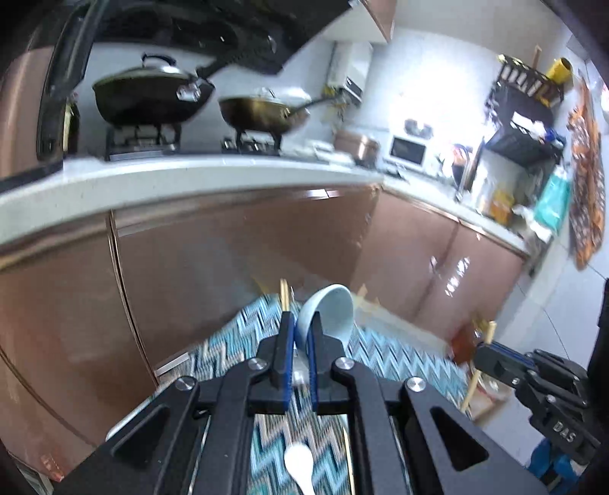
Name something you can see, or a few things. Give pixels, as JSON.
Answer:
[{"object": "pale blue spoon", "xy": [299, 462]}]

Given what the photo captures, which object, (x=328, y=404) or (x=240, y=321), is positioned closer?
(x=328, y=404)

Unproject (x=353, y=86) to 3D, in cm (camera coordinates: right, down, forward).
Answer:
(34.9, -114.5, 124.5)

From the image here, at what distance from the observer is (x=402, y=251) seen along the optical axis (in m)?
1.163

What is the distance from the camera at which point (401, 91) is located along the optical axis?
1312 millimetres

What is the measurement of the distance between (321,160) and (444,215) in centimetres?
67.2

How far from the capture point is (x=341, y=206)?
0.801m

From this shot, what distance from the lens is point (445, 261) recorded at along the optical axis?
3.409 ft

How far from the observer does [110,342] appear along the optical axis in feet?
0.852

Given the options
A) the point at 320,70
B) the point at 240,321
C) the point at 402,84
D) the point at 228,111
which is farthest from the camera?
the point at 402,84

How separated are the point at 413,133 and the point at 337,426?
173.3 cm

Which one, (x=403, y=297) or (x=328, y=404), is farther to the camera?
(x=403, y=297)

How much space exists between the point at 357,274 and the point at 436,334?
0.614 m

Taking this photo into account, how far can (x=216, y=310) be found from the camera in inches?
18.57

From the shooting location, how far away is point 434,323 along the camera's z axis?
114.3cm

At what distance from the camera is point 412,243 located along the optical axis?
44.27 inches

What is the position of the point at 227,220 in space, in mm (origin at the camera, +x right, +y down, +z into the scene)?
(-131, -63, 395)

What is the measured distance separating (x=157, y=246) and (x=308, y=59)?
1.385 meters
